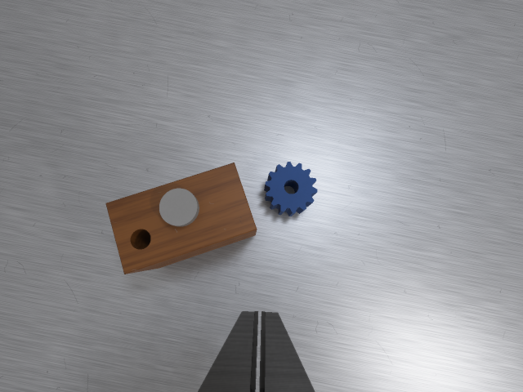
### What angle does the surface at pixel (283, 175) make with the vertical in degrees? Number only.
90

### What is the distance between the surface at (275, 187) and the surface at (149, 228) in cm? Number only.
9.4

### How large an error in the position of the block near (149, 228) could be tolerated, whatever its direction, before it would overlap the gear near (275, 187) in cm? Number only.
1.6

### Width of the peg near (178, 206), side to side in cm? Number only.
2.1

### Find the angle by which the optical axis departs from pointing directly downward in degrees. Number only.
10

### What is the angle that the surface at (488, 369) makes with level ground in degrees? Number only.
0

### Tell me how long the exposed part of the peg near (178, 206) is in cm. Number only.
0.7

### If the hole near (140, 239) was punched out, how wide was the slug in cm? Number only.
1.2

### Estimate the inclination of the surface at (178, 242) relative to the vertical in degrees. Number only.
90

